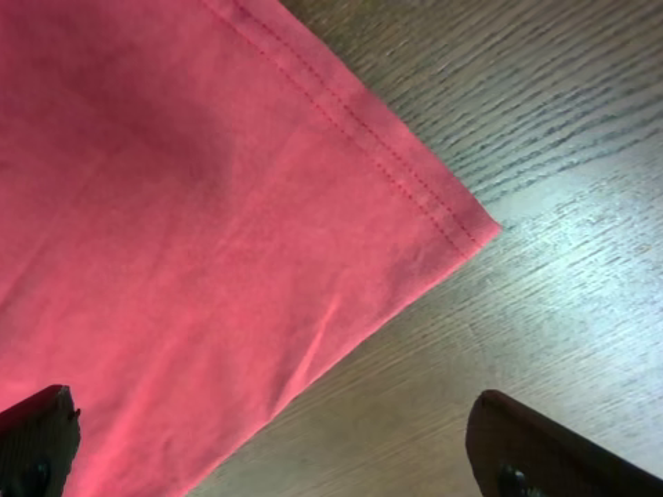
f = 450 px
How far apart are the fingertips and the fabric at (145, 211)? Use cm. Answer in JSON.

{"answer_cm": 8.9}

